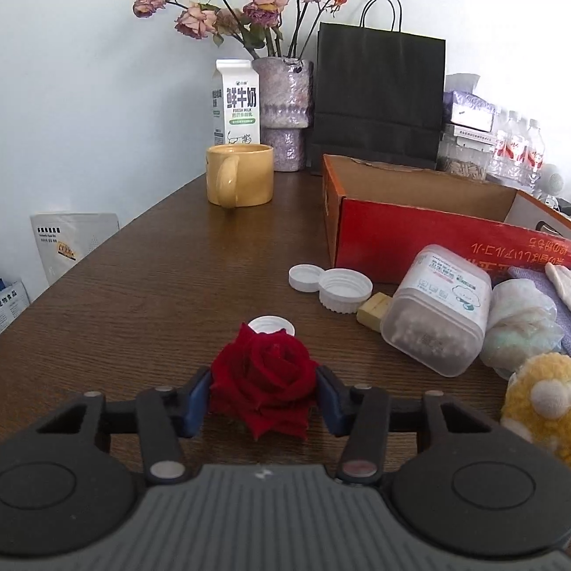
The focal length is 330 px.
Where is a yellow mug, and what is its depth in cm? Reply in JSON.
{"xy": [238, 171], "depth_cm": 39.7}
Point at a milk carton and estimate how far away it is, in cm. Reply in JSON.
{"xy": [236, 82], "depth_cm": 49.8}
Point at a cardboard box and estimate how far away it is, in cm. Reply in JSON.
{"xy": [384, 213], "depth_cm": 22.8}
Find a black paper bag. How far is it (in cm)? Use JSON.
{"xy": [380, 82], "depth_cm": 50.1}
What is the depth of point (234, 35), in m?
0.474
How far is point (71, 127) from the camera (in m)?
0.755
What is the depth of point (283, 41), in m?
0.532
